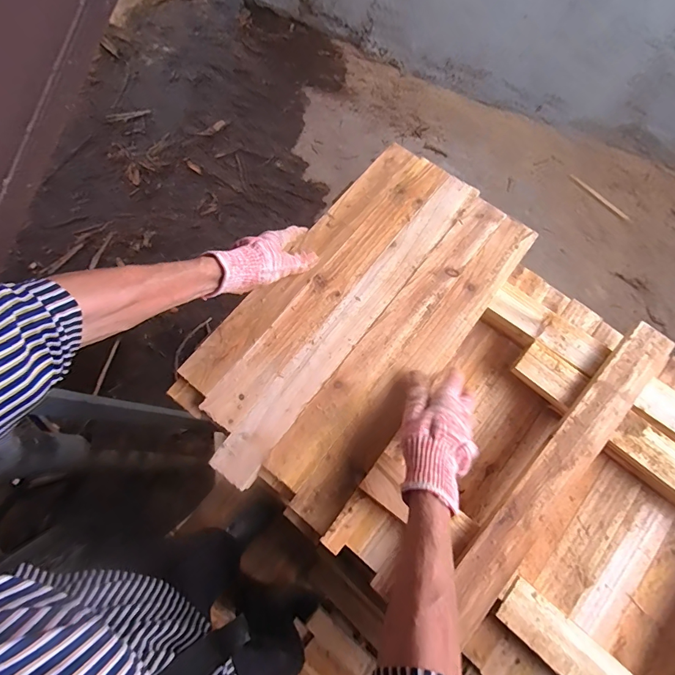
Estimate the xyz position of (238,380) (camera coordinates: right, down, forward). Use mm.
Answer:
(-123, 53, 491)

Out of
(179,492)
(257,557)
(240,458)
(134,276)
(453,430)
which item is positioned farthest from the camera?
(179,492)

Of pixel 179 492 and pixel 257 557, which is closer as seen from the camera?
pixel 257 557

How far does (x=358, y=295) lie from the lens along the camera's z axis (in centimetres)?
53.2

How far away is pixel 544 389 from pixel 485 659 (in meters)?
0.335

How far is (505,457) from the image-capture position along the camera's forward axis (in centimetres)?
54.1

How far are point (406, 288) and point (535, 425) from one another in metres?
0.266

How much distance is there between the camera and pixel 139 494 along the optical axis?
2058mm

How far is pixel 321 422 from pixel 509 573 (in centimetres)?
26.8

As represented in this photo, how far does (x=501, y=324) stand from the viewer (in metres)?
0.592

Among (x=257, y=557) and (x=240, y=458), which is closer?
(x=240, y=458)

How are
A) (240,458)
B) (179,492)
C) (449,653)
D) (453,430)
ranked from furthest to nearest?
(179,492)
(240,458)
(453,430)
(449,653)

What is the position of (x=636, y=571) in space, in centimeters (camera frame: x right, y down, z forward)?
(38.1, 29.8, 50.6)

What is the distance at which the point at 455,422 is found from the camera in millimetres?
428

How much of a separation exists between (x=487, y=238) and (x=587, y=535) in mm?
416

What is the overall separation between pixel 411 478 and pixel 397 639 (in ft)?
0.423

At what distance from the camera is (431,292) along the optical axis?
20.97 inches

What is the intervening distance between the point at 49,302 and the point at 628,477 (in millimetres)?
698

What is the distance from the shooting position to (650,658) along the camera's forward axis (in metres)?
0.480

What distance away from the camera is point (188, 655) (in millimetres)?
382

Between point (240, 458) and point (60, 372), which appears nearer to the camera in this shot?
point (60, 372)

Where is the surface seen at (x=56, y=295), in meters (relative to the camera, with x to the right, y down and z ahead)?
(-0.230, -0.035, 0.325)

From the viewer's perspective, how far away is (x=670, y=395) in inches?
21.44
